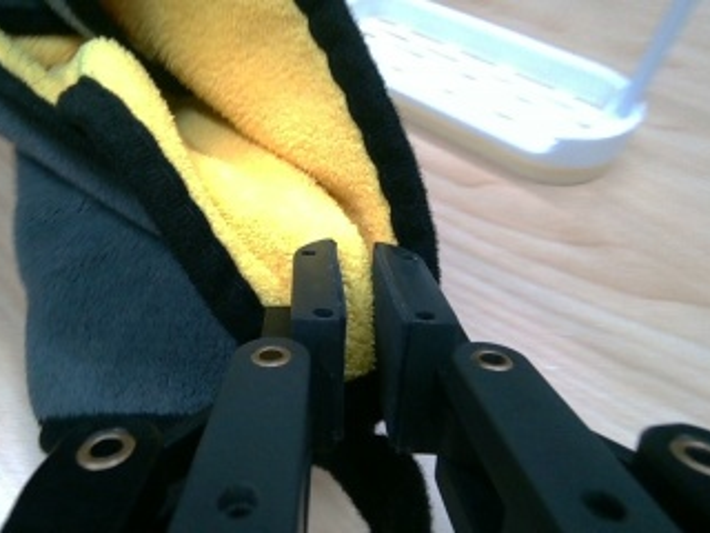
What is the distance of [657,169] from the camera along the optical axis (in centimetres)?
23.1

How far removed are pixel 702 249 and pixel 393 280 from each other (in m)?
0.172

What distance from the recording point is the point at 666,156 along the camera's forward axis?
0.778 ft

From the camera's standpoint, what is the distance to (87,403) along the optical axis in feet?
0.402

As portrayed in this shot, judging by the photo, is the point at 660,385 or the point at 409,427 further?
the point at 660,385

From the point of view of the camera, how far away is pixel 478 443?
61 mm

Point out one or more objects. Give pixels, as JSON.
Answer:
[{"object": "cloth", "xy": [234, 143]}]

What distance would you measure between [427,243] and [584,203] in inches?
5.20

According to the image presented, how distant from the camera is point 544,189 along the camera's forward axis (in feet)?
0.714

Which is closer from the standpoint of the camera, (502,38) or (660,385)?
(660,385)

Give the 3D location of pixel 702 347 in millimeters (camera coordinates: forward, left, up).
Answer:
(173, -117, -27)

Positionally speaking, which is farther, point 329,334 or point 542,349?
point 542,349

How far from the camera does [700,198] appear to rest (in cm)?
22.0

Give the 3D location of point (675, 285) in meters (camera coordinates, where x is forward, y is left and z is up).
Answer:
(0.189, -0.119, -0.007)

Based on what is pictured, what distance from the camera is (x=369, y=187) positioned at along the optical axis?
112mm

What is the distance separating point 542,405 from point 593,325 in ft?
0.424

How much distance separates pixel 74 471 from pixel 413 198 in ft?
0.272

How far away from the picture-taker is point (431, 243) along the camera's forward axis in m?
0.113
